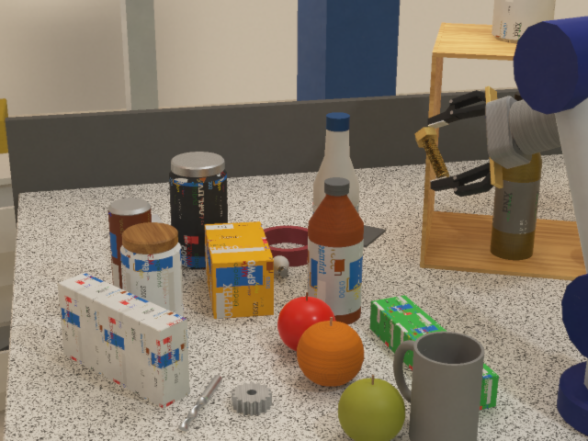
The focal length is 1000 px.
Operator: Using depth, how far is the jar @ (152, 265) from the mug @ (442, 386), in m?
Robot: 0.366 metres
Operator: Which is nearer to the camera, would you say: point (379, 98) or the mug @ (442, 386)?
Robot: the mug @ (442, 386)
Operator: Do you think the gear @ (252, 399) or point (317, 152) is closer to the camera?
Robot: the gear @ (252, 399)
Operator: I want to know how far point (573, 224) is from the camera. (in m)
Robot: 1.521 metres
